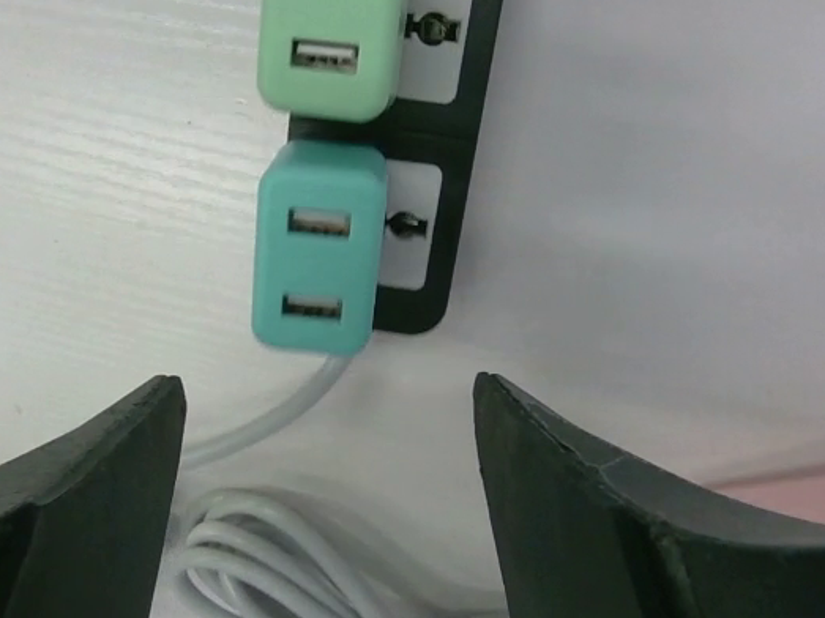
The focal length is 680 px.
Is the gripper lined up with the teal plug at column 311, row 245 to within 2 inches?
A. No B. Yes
B
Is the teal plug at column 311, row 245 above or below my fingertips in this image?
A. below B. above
B
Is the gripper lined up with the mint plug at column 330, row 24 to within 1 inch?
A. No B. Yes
A
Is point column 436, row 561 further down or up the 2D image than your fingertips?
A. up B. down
B
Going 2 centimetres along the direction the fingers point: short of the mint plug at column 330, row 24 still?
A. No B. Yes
B
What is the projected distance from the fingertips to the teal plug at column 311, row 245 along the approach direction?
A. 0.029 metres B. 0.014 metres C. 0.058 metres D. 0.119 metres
B
